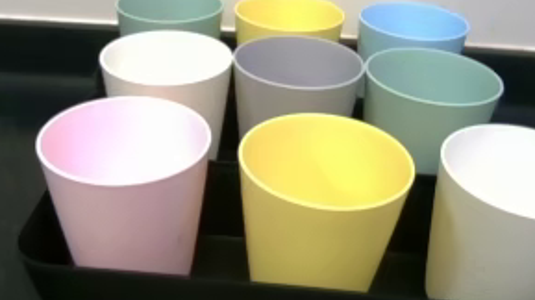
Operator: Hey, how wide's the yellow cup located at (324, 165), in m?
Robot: Somewhere near 0.068 meters.
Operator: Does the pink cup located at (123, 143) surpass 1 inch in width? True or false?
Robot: true
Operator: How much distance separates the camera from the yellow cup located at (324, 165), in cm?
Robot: Estimated at 30.3 centimeters.
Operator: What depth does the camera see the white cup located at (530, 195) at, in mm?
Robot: About 289 millimeters.
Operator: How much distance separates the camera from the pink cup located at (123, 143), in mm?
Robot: Maybe 301 millimeters.
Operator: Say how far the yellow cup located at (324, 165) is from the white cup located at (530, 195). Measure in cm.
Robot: Estimated: 10.0 centimeters.
